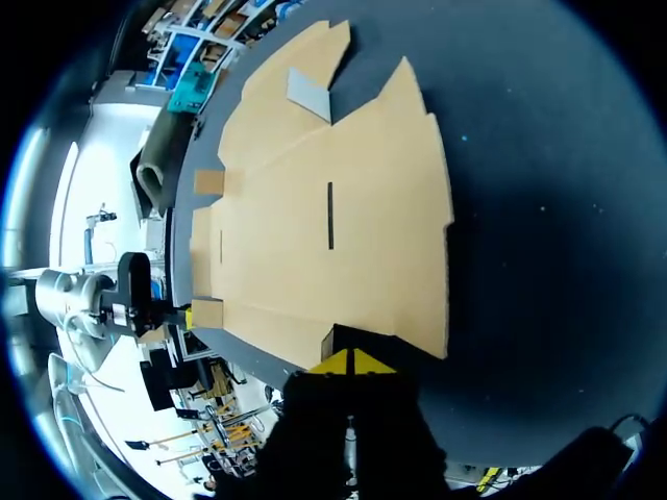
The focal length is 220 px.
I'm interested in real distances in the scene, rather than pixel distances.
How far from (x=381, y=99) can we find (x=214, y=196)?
28.4 centimetres

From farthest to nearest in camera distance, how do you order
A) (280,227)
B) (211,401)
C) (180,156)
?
(211,401), (180,156), (280,227)

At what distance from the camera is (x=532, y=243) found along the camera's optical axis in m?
0.070

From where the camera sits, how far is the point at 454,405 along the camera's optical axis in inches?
3.54

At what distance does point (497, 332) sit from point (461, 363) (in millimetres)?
24

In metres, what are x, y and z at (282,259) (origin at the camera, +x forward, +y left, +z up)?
(0.165, 0.050, 0.005)

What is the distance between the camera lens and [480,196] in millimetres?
83

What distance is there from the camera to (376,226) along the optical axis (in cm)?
11.5

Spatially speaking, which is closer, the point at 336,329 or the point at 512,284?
the point at 512,284

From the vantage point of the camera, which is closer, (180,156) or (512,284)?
(512,284)

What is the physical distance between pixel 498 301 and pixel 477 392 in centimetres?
4.8

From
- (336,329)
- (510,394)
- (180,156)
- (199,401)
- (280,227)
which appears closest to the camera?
(510,394)

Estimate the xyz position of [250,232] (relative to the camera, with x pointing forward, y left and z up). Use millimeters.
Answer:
(197, 95, 33)

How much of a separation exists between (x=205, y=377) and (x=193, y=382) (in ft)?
1.256

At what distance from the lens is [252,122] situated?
0.687ft

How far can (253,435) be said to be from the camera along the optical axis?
2062 mm

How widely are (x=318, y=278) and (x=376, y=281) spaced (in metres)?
0.043

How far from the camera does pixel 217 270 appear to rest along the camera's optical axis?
0.258 metres

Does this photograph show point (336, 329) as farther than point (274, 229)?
No

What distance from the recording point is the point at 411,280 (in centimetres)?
10.2

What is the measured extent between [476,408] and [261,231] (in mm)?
208

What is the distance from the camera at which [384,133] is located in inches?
4.26

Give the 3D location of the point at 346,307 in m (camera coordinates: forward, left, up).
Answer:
(0.129, 0.001, -0.024)
